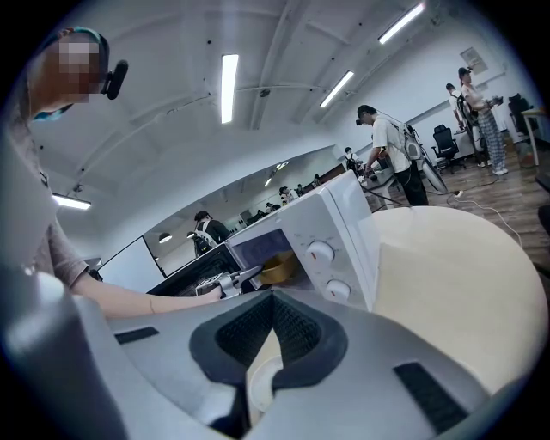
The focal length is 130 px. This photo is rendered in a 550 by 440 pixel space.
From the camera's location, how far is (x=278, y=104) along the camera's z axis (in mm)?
2644

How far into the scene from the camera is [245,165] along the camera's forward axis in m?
3.066

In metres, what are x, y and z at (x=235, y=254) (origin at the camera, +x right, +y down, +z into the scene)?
(-0.147, 0.115, 0.465)

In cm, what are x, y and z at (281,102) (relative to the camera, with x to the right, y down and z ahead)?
(15.5, -312.6, 262.6)

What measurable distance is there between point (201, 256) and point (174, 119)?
3063 mm

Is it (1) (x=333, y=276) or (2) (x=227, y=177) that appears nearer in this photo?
(1) (x=333, y=276)

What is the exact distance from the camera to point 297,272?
375mm

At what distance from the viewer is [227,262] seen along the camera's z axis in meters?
0.455

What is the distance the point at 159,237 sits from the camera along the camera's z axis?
3.150 m

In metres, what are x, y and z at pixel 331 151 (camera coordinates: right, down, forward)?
(2.283, -2.954, 4.670)

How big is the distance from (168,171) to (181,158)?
17.56 inches

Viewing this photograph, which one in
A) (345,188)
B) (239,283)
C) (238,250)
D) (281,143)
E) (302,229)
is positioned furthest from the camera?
(281,143)

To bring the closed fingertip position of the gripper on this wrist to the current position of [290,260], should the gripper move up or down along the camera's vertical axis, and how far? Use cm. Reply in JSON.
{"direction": "down", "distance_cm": 5.2}

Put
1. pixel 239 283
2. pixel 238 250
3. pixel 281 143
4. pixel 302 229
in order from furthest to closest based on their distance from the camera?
1. pixel 281 143
2. pixel 238 250
3. pixel 239 283
4. pixel 302 229

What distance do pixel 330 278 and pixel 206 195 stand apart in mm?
3139

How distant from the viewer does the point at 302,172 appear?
15.391 ft

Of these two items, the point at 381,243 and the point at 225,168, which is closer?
the point at 381,243

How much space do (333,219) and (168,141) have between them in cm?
364.4

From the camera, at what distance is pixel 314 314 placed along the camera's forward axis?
6.8 centimetres

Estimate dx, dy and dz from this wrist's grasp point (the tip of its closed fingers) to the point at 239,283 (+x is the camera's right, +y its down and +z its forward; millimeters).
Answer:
(-89, 104, 214)

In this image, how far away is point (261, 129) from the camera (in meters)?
3.212

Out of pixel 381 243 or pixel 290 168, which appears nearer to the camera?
pixel 381 243

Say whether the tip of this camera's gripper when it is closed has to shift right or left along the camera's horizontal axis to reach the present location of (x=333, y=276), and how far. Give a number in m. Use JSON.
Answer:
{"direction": "right", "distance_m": 0.096}

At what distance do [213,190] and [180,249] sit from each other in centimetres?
225.0

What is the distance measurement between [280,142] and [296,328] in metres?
4.134

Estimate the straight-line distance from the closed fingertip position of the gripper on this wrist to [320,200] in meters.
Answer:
0.109

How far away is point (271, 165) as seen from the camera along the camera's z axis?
3.294 metres
